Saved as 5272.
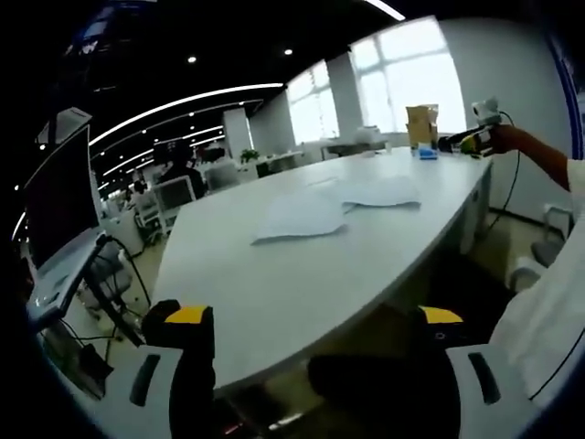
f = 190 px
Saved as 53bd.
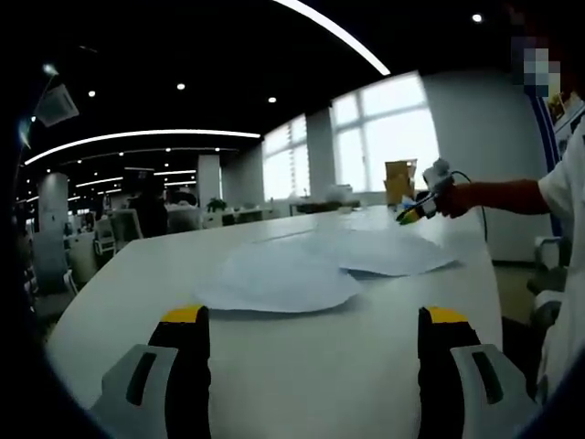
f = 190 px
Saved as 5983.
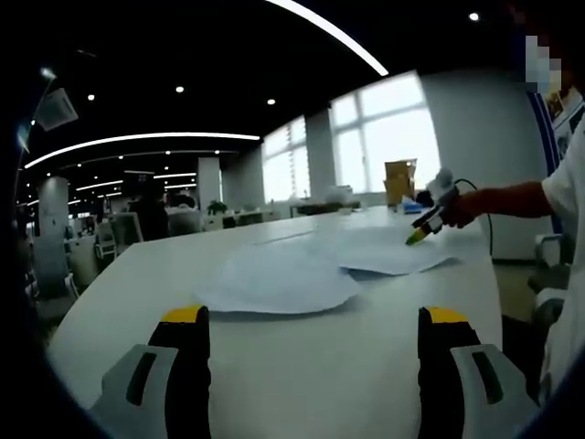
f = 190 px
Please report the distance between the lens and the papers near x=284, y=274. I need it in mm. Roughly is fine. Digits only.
287
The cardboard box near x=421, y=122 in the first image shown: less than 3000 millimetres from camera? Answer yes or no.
yes
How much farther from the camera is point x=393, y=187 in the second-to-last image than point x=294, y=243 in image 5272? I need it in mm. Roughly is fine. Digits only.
1312
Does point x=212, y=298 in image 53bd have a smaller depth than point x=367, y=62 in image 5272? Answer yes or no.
yes
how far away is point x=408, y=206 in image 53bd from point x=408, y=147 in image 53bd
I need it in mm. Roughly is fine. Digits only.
1734
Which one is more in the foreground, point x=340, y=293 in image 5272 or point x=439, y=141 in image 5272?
point x=340, y=293 in image 5272
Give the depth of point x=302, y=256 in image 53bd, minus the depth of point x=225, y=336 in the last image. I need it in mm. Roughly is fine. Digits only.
233
